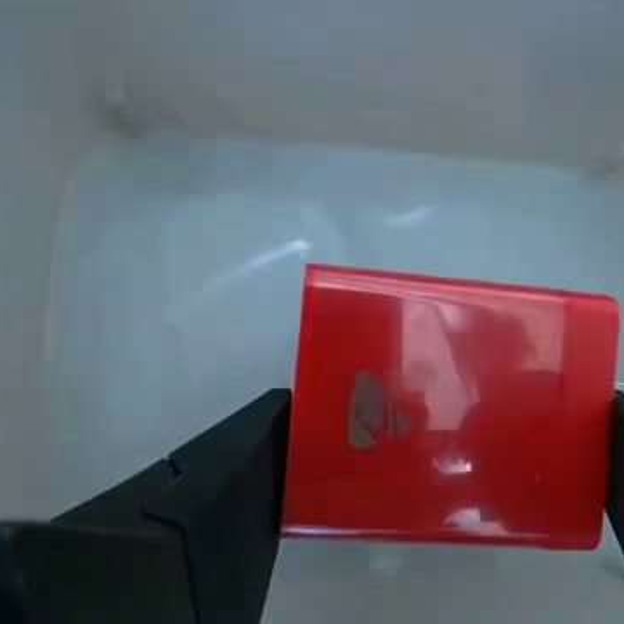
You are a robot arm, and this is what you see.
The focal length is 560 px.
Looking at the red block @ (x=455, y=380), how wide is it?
Roughly 5.2 centimetres.
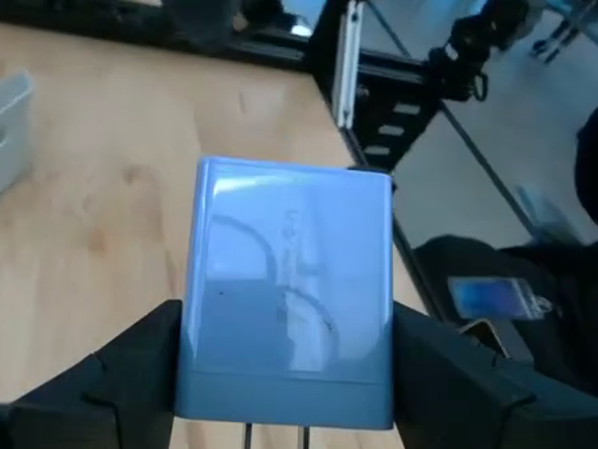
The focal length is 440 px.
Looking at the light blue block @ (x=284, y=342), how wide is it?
Roughly 4.4 centimetres.
